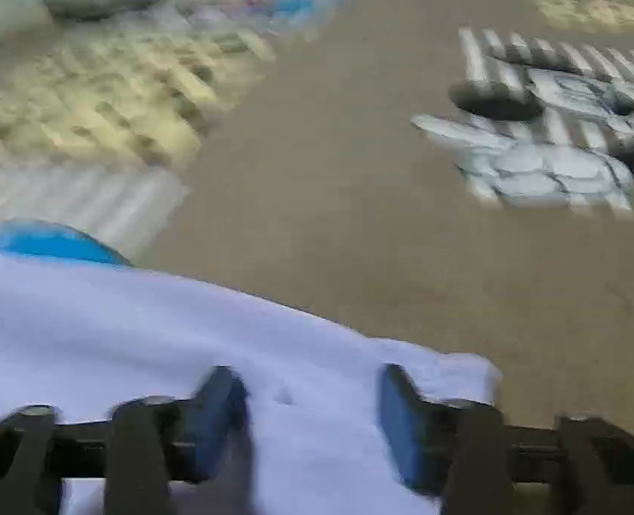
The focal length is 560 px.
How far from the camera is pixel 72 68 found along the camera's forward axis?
0.49 metres

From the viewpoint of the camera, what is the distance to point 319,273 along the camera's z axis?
22.0 cm

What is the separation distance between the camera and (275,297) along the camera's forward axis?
0.21 m

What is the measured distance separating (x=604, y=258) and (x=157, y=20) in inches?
22.97

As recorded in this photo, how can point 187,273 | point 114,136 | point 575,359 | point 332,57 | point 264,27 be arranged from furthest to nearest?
point 264,27, point 332,57, point 114,136, point 187,273, point 575,359

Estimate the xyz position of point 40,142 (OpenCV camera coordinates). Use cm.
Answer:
(-19.2, -8.0, 34.7)

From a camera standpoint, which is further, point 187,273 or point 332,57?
point 332,57

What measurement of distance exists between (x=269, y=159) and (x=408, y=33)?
9.98 inches

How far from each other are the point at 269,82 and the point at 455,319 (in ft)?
0.85

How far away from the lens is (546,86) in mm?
353

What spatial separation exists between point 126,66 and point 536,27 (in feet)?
1.27

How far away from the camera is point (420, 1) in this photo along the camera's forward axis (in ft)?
1.86

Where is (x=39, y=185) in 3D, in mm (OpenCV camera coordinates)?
(-165, -42, 299)

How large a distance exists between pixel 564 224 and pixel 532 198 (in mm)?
24

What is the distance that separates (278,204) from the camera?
0.26 m

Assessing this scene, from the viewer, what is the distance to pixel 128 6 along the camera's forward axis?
2.395 ft

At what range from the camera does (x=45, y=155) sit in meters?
0.33

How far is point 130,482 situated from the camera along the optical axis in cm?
6.9

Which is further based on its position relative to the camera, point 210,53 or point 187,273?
point 210,53

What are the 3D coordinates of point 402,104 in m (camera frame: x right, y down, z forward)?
(0.055, -0.098, 0.343)

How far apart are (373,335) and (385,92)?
220mm

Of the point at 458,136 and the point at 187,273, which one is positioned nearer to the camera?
the point at 187,273

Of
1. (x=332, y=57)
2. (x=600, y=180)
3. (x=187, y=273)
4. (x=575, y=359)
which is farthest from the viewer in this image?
(x=332, y=57)
